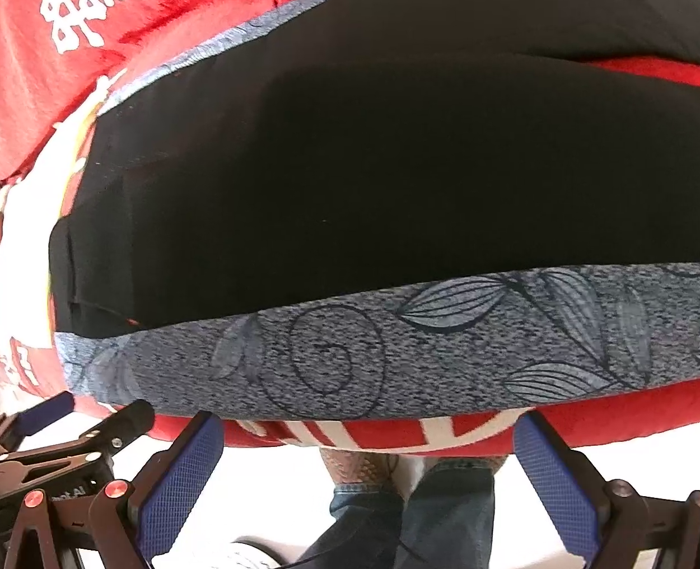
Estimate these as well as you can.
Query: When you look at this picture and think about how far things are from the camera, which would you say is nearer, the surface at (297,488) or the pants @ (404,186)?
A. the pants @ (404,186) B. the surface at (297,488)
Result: A.
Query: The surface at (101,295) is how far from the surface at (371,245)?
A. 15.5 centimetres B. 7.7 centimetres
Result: A.
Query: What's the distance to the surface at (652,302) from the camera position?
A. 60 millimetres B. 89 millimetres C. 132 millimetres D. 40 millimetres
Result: B.
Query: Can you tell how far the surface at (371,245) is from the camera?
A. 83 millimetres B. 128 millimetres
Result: B.
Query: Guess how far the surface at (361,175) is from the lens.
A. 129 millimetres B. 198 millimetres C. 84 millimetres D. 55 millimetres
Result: A.
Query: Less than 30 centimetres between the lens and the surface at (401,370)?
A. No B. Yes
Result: B.
